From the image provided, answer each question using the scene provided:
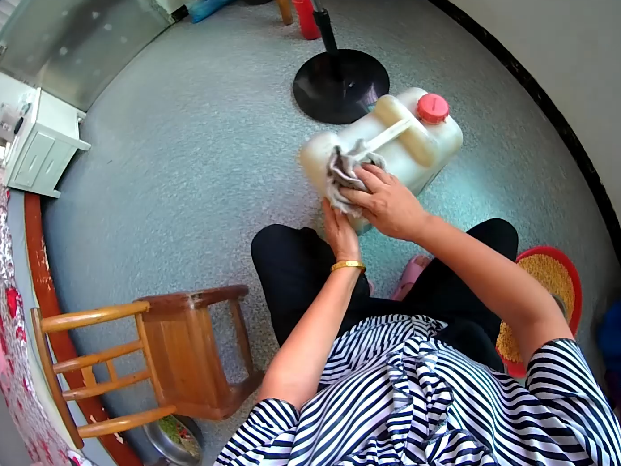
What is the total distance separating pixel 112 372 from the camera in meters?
0.528

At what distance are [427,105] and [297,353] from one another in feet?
1.621

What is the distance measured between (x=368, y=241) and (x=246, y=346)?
0.528 meters

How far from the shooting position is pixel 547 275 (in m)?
0.703

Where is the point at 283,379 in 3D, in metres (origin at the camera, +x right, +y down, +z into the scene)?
(-0.038, 0.192, 0.325)

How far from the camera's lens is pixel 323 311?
39.1 cm

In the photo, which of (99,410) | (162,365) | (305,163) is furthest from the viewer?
(99,410)

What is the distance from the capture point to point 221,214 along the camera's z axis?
955 mm

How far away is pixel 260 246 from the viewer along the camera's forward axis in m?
0.528

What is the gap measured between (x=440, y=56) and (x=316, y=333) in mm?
1095

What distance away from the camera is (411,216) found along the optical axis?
382mm

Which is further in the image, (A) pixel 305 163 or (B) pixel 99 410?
(B) pixel 99 410

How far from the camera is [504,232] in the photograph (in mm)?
489

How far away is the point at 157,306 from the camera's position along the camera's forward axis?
0.639 m

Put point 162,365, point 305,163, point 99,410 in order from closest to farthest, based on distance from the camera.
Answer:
point 305,163
point 162,365
point 99,410

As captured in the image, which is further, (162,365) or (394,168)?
(162,365)

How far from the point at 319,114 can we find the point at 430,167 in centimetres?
58.2

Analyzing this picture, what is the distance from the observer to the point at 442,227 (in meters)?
0.359

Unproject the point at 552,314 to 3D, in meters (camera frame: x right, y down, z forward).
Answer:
(0.290, 0.095, 0.222)

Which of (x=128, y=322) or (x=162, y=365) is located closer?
(x=162, y=365)

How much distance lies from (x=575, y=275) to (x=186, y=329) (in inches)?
51.85

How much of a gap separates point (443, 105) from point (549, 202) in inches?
28.12

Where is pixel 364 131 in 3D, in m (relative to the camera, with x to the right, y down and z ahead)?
(0.104, -0.200, 0.505)
